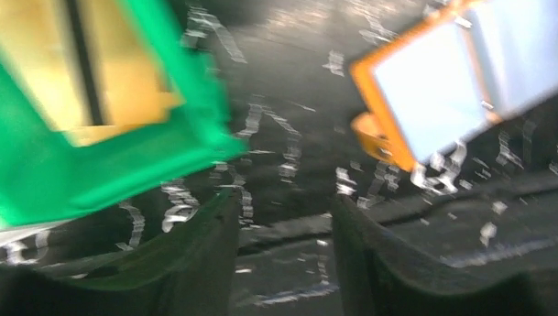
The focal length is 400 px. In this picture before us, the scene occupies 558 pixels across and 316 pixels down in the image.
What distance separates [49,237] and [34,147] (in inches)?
4.32

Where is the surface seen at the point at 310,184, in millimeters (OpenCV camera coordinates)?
(25, 21, 316)

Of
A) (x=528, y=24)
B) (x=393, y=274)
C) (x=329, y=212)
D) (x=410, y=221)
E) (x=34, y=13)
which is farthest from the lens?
(x=410, y=221)

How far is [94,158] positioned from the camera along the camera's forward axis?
255 millimetres

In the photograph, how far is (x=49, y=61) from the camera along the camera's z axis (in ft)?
0.753

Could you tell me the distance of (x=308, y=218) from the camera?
337 mm

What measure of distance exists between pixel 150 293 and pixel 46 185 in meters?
0.209

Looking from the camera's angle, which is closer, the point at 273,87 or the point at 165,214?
the point at 273,87

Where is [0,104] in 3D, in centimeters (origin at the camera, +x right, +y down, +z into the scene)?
(-15.1, -2.9, 21.6)

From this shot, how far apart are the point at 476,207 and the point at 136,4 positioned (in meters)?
0.335

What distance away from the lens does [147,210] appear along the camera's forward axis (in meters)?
0.308

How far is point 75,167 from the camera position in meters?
0.254

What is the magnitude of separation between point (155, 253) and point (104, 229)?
0.253 m

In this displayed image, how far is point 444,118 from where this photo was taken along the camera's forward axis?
288mm

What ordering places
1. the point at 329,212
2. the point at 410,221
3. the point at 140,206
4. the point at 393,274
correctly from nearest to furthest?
the point at 393,274 → the point at 140,206 → the point at 329,212 → the point at 410,221

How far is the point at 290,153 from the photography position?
0.974 feet

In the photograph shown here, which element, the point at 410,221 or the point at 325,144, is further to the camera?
the point at 410,221

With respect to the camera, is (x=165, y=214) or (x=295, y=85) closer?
(x=295, y=85)

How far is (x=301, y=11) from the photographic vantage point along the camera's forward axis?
241 millimetres

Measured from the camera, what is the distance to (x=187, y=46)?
24.3 cm

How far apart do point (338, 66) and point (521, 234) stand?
27.9 centimetres

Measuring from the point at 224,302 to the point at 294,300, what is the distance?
0.981 feet

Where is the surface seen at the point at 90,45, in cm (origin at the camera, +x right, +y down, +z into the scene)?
(-10.8, -6.5, 22.8)
